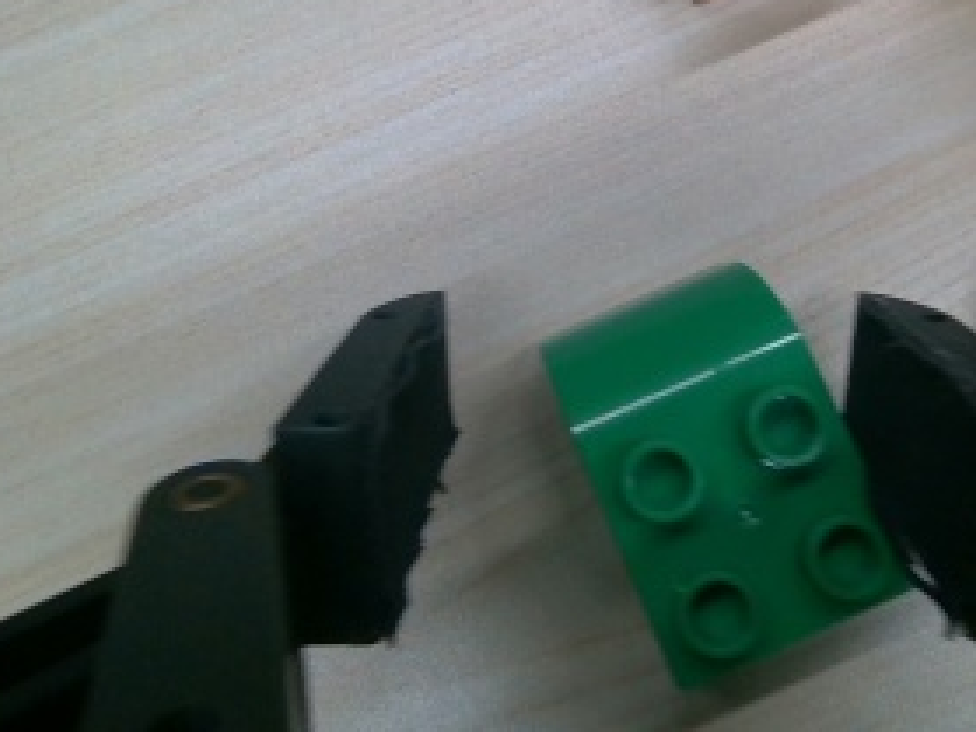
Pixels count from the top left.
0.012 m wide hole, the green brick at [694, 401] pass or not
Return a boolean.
false
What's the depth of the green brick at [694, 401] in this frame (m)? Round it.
approximately 0.09 m
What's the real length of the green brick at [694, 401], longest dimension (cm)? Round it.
approximately 4 cm
